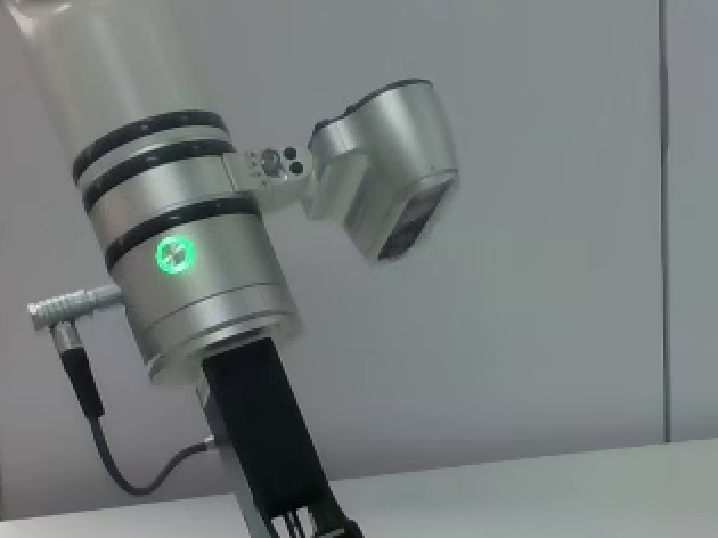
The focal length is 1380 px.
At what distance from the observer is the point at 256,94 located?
77.2cm

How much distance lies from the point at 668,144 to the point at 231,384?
43.0 cm

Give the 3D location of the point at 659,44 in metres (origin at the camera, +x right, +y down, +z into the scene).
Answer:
(0.172, -0.129, 0.784)

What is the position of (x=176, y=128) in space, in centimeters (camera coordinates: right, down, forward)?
(-6.0, -4.7, 46.5)

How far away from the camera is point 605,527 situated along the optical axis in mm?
704

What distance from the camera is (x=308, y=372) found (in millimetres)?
814

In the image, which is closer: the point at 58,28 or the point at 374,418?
the point at 58,28

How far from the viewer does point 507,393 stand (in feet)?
2.716

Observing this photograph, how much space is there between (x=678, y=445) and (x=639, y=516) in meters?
0.117

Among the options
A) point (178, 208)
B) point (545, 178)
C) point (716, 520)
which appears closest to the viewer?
point (178, 208)

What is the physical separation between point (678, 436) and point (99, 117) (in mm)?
498

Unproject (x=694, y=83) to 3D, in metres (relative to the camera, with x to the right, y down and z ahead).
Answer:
(0.194, -0.108, 0.792)

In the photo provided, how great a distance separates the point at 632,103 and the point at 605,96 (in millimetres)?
17

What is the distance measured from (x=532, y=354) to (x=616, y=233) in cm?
8.8

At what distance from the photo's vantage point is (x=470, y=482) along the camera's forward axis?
2.570 feet

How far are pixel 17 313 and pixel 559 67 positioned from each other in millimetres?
336

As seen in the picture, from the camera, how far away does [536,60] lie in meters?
0.779

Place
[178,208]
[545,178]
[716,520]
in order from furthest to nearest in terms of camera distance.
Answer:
[545,178]
[716,520]
[178,208]

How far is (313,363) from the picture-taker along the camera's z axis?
0.814 m

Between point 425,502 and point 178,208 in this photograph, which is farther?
point 425,502

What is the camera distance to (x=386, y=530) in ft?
2.375

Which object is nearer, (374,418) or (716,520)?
(716,520)

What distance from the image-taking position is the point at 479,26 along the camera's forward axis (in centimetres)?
77.2
